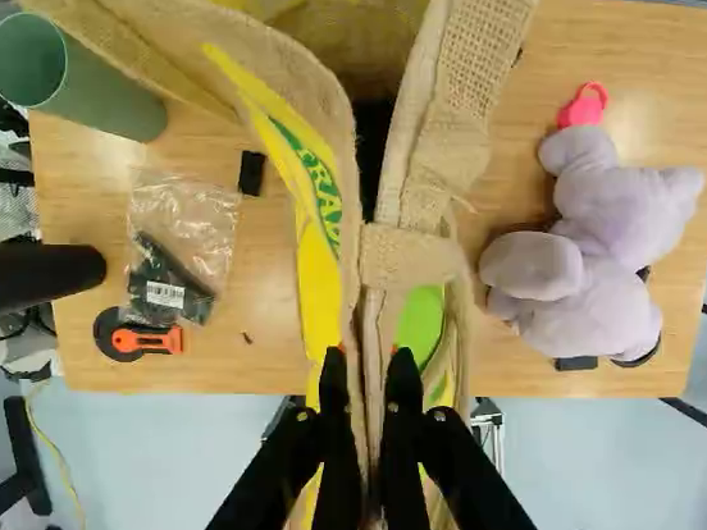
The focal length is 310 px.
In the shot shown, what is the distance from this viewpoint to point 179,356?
508mm

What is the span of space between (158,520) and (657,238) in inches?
78.67

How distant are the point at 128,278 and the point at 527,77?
0.666 metres

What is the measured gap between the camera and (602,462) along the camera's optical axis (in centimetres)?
123.0

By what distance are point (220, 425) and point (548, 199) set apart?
1.433 m

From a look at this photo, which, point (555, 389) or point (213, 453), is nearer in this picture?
point (555, 389)

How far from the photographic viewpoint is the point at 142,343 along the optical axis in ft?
1.609

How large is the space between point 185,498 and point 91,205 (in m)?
1.457

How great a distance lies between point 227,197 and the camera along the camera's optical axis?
18.56 inches

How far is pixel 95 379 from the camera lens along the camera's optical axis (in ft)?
1.704

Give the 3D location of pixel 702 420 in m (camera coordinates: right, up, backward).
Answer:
(1.247, -0.553, -0.955)

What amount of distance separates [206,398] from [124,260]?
3.283 feet

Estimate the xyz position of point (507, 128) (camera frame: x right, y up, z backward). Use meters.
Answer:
(0.225, 0.198, -0.446)

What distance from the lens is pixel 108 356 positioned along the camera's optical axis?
20.18 inches

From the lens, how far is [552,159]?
1.377 feet

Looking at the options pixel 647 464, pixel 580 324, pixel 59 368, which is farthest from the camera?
pixel 647 464

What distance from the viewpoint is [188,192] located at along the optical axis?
47.3 cm

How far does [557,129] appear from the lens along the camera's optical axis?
442 mm

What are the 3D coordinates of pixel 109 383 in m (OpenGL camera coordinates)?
(-0.412, -0.201, -0.519)

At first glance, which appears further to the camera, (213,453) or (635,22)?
(213,453)

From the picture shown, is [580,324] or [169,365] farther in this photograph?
[169,365]

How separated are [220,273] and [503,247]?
0.415m

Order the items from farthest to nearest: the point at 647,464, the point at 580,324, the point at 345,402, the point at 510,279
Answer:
the point at 647,464 → the point at 510,279 → the point at 580,324 → the point at 345,402
